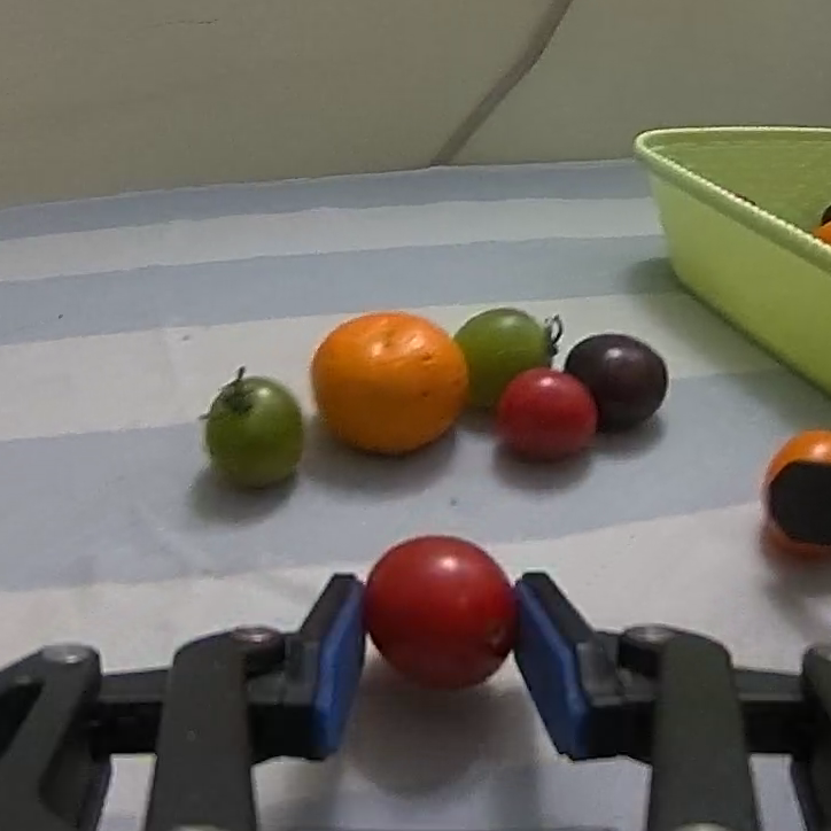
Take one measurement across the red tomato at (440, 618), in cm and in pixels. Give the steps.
True size ≈ 2.7 cm
Endpoints: (440, 536), (440, 689)
Size in the image = 689 - 536 = 153 px
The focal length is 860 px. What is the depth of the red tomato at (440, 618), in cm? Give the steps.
Distance from the camera = focal length × true size / size in the image = 860 × 2.7 / 153 = 15.2 cm
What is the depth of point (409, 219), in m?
0.393
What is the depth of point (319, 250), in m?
0.357
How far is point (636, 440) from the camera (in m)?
0.245
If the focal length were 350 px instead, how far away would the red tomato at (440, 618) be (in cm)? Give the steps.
Distance from the camera = focal length × true size / size in the image = 350 × 2.7 / 153 = 6.2 cm
